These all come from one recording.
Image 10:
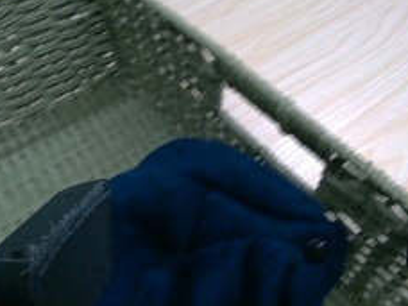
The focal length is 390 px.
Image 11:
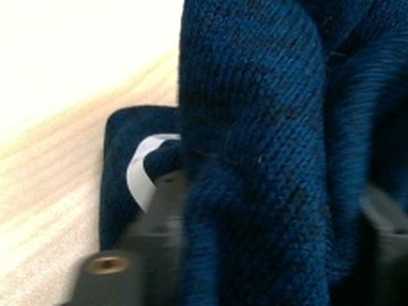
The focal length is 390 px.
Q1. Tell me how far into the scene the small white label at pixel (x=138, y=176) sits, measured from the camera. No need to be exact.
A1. 145 mm

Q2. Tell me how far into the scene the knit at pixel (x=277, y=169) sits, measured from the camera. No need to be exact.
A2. 74 mm

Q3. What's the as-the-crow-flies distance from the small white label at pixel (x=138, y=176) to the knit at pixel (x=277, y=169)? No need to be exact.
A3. 81 mm

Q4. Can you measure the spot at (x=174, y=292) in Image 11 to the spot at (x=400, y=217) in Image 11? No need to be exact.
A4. 49 mm

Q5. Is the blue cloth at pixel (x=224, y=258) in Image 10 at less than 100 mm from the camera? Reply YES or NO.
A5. NO

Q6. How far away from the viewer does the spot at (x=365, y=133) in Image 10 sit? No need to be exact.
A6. 336 mm

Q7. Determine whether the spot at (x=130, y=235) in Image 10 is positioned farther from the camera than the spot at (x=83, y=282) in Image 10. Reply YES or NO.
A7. YES

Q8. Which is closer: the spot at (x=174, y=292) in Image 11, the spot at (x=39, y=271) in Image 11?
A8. The spot at (x=174, y=292) in Image 11

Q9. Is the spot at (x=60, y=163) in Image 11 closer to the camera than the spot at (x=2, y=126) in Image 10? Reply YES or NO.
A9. YES

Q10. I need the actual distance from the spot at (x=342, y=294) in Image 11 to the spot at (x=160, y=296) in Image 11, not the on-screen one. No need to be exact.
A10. 38 mm

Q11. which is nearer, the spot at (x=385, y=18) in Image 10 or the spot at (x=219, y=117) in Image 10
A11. The spot at (x=219, y=117) in Image 10

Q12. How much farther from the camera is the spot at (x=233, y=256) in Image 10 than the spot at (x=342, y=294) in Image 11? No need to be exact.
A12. 65 mm

